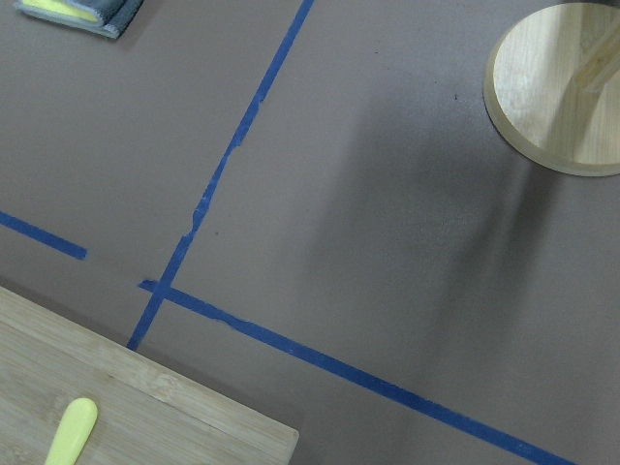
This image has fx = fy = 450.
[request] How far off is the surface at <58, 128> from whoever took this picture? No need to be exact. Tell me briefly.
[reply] Roughly 39 centimetres.
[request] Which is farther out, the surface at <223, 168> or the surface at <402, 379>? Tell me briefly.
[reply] The surface at <223, 168>, I'd say.
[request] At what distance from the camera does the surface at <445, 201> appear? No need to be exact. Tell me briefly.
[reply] Somewhere near 34 centimetres.
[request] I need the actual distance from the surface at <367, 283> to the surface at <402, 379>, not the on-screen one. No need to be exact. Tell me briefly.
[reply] 7 centimetres or so.
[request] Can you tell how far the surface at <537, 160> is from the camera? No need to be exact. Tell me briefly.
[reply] Approximately 34 centimetres.
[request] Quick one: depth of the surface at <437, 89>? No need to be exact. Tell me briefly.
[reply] Depth: 37 centimetres.
